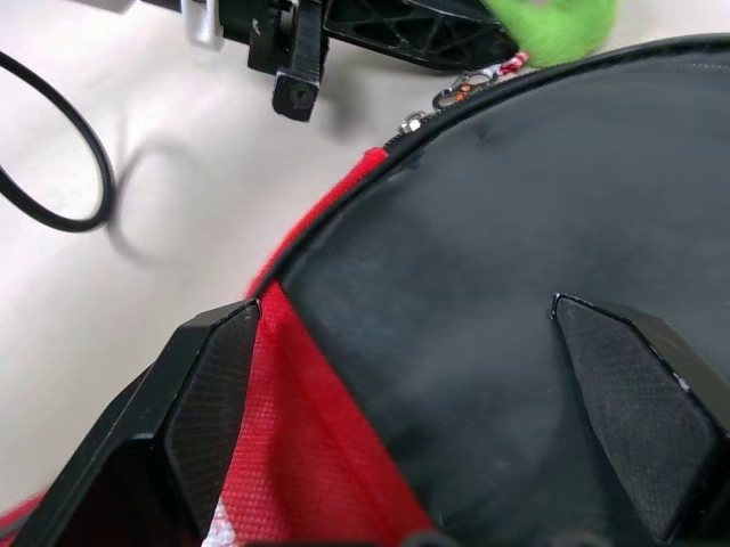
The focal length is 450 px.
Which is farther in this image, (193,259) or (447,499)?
(193,259)

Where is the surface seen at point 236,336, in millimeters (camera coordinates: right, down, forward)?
(-23, 12, 86)

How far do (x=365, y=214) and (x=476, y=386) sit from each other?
0.176 ft

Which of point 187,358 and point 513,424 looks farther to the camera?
point 513,424

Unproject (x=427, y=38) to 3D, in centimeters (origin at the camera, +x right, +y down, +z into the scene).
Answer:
(2.5, -8.6, 16.3)

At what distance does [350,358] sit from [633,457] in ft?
0.195

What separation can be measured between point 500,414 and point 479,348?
0.016 m

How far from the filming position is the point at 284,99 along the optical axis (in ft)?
0.491

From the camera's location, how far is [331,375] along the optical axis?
4.02 inches

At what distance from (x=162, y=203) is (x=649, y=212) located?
0.160m

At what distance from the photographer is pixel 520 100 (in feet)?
0.447

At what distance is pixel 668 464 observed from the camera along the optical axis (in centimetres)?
6.6

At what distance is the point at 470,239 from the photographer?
0.369 feet

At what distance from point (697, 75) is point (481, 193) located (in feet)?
0.265

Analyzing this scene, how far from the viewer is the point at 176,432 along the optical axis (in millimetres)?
61

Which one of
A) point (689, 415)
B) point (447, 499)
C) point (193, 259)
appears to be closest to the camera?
point (689, 415)

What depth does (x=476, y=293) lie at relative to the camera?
0.362 ft

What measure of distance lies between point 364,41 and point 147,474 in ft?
0.519

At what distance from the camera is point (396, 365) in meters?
0.105

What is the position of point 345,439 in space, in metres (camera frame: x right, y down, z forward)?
(-0.003, 0.035, 0.094)

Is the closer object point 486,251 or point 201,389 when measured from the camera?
point 201,389

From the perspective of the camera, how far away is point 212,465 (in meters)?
0.072

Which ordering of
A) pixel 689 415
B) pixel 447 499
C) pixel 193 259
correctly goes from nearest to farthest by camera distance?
1. pixel 689 415
2. pixel 447 499
3. pixel 193 259
